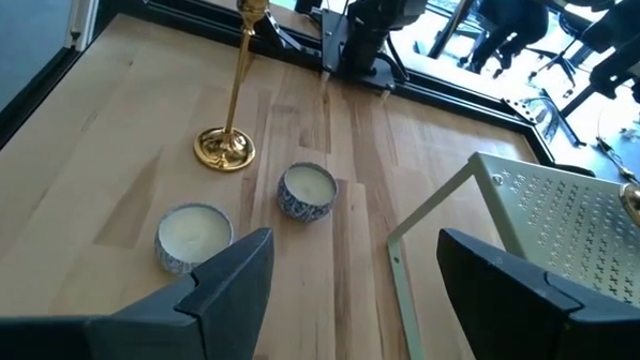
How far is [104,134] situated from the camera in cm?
35.8

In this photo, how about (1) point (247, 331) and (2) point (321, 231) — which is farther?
(2) point (321, 231)

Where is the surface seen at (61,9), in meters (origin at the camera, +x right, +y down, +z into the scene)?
(-0.338, -0.224, 0.460)

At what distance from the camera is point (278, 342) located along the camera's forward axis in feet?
0.94

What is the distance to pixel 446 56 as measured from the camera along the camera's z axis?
2.73 m

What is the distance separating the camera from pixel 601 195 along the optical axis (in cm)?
30.7

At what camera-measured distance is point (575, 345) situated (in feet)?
0.18

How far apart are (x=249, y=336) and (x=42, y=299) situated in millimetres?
255

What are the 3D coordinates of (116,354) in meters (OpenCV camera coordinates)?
(-0.022, 0.019, 0.038)

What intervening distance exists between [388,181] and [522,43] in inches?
103.55

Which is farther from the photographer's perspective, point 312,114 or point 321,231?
point 312,114

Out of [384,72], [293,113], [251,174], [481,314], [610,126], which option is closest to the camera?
[481,314]

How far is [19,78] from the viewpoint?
14.50 inches

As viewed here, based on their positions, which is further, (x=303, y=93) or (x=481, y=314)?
(x=303, y=93)

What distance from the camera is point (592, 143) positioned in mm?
2806

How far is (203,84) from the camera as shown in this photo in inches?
17.92

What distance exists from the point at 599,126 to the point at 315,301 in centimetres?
366.0

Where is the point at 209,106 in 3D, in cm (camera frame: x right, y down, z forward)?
(-13.6, -9.1, 43.3)

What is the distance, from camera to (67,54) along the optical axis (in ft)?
1.34

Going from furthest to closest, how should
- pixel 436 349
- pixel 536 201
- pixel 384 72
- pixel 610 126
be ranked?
1. pixel 610 126
2. pixel 384 72
3. pixel 436 349
4. pixel 536 201

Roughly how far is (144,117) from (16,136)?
0.362ft

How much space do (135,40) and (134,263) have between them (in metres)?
0.33

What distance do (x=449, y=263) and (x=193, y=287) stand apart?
0.07 m
